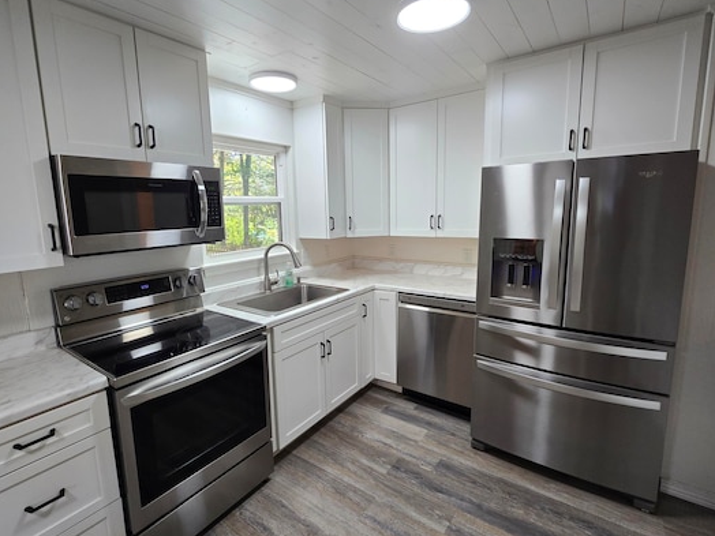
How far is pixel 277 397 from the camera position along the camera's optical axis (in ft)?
7.00

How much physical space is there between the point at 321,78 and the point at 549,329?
2107mm

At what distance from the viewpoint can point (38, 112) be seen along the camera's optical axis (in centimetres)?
138

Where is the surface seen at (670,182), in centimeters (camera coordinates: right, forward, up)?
(140, 174, 39)

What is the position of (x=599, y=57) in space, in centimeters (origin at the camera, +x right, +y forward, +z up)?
(126, 200, 111)

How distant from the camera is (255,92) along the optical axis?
2631 millimetres

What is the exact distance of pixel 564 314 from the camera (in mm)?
2016

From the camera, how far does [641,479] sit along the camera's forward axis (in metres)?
1.94

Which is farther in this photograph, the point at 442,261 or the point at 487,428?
the point at 442,261

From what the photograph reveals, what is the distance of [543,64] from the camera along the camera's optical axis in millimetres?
2151

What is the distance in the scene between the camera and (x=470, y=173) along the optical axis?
2863 mm

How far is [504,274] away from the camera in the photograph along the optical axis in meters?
2.20

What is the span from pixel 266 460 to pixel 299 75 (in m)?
2.38

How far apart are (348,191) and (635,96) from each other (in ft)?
6.30

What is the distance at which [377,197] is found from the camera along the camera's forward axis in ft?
10.6

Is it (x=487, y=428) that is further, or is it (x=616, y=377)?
(x=487, y=428)

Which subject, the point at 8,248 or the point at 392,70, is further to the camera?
the point at 392,70

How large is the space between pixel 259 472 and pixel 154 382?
91cm

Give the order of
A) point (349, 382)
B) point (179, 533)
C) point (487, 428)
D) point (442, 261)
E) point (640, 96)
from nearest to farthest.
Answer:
point (179, 533) → point (640, 96) → point (487, 428) → point (349, 382) → point (442, 261)

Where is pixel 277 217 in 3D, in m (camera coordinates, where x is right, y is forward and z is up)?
(-0.68, 3.03, 0.43)

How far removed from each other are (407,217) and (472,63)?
124 centimetres

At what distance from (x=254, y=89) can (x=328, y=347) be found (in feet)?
6.23

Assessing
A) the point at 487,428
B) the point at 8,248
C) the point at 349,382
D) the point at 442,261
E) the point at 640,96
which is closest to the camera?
the point at 8,248
